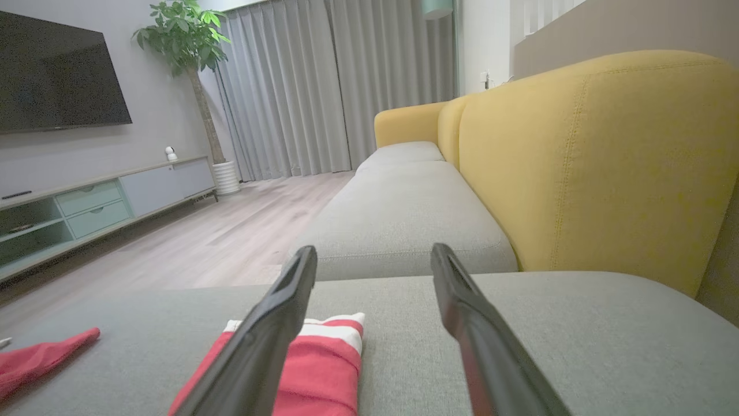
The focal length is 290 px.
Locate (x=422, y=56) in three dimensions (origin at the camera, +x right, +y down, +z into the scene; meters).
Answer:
(0.611, -2.040, 3.290)

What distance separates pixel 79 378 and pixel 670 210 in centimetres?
88.5

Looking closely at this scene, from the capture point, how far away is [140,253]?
1.871 metres

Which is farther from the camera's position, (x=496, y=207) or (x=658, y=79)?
(x=496, y=207)

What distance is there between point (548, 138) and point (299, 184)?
3.142 m

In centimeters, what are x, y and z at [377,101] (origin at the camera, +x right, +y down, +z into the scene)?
(9.1, -161.5, 353.2)

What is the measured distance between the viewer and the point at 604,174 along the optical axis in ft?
1.477

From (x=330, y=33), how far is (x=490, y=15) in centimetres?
215.1

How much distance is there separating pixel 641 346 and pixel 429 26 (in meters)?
3.797

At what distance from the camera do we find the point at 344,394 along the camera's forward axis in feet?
0.779

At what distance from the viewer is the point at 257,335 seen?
7.1 centimetres

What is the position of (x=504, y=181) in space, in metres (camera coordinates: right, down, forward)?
(0.345, -0.127, 0.727)

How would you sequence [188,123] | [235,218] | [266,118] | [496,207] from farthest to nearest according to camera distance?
[266,118] → [188,123] → [235,218] → [496,207]

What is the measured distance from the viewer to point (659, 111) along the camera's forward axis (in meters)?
0.407

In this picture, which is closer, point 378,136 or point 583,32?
point 583,32

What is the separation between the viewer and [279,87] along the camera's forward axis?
11.792ft

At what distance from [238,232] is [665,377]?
2.108 m

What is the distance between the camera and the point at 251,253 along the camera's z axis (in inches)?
63.36

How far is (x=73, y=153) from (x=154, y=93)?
1.057 meters

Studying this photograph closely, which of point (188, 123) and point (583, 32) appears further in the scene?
point (188, 123)

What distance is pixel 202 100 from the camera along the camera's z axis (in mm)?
3139

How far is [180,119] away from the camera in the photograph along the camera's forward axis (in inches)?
120.28

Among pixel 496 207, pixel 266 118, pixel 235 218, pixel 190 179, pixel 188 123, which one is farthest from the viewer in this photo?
pixel 266 118
